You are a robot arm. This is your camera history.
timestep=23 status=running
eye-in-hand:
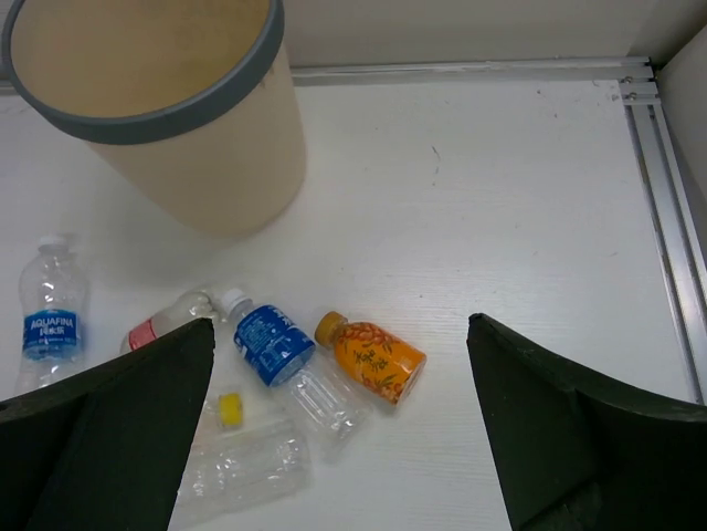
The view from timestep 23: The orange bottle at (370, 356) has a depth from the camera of 44.1 centimetres.
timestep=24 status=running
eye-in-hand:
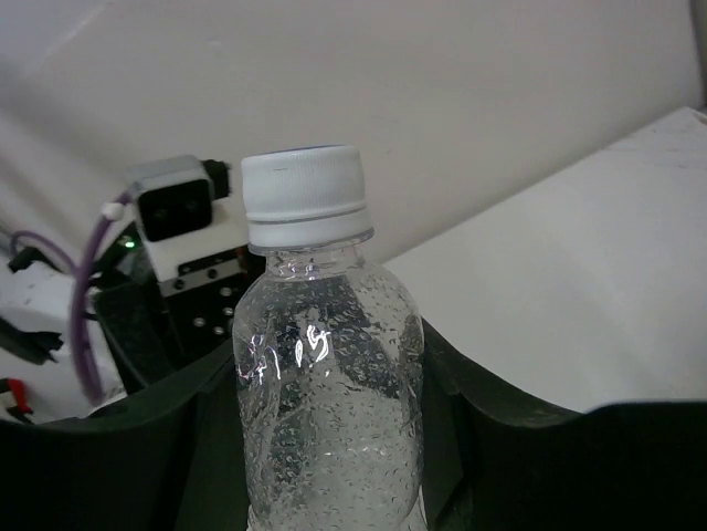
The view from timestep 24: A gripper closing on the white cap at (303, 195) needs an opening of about 3.0 centimetres.
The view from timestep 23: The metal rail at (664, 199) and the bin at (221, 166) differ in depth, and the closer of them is the bin.
